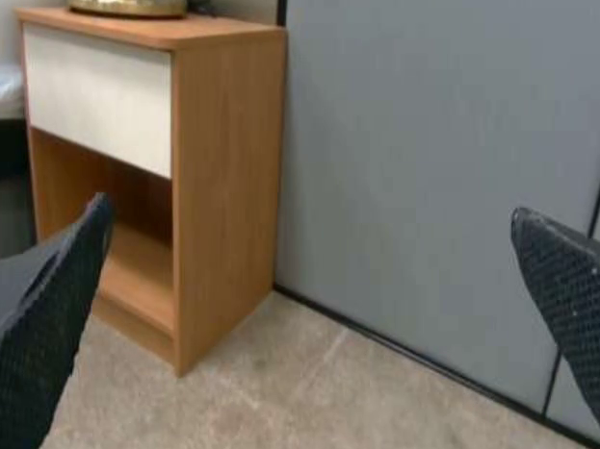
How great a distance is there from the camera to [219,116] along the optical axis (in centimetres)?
74.0

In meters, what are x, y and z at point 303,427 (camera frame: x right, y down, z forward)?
(0.005, 0.233, 0.715)

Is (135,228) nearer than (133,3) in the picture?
No

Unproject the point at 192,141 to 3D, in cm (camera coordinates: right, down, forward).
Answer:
(-16.2, -9.3, 69.6)

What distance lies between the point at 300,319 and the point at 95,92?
19.29 inches

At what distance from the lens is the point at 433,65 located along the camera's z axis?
77.4 centimetres

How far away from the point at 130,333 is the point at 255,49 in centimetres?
44.2

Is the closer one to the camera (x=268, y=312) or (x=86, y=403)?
(x=86, y=403)

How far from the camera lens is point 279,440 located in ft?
2.25

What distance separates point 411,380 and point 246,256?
0.35 metres

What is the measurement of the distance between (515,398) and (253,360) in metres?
0.45

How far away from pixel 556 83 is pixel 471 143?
0.435 ft

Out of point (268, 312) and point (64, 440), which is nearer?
point (64, 440)

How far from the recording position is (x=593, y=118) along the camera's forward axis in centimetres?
67.4

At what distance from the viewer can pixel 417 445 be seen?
0.70m

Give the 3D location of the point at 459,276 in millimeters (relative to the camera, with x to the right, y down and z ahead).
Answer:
(272, 67, 810)

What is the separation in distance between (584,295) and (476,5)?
2.341 feet

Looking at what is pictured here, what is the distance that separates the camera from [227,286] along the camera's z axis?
857 mm

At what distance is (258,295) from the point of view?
3.189 ft

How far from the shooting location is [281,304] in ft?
3.21

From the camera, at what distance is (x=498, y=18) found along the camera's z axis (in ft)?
2.35
